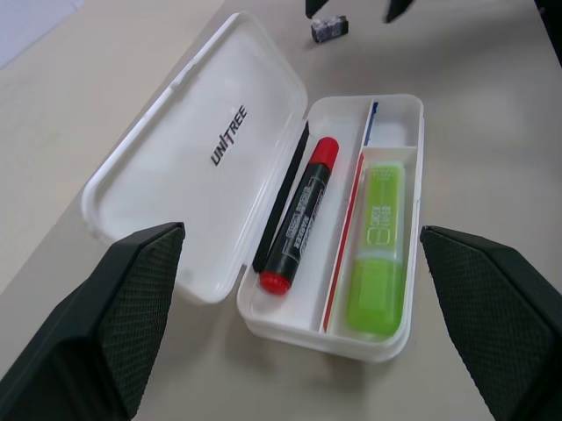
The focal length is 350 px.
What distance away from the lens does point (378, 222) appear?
21.1cm

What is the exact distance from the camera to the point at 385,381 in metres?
0.16

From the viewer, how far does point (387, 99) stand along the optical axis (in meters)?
0.28

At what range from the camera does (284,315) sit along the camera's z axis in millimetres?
199

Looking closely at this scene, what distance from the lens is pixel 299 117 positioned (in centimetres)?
28.0

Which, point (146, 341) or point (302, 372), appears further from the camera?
point (302, 372)

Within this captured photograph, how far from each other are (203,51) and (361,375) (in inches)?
7.37

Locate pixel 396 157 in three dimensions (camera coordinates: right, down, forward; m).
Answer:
(0.082, -0.039, 0.245)

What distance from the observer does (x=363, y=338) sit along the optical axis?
7.11 inches

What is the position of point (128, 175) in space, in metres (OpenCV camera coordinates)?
(-0.068, -0.016, 0.154)

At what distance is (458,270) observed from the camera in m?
0.08

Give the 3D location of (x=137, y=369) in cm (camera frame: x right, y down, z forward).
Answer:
(-2.8, 3.1, 6.8)

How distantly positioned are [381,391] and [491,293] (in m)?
0.11

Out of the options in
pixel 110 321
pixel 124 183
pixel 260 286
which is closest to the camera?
pixel 110 321

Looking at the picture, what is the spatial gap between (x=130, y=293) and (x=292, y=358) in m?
0.14

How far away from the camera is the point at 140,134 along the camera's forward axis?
0.16 metres

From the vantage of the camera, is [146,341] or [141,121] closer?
[146,341]

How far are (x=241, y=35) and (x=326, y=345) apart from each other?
19.2 cm

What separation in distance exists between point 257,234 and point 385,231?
79 mm

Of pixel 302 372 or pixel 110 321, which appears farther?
pixel 302 372

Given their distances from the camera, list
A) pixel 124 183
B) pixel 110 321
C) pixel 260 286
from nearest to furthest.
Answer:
pixel 110 321, pixel 124 183, pixel 260 286

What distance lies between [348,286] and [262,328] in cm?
5.5

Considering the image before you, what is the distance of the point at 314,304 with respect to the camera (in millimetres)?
199
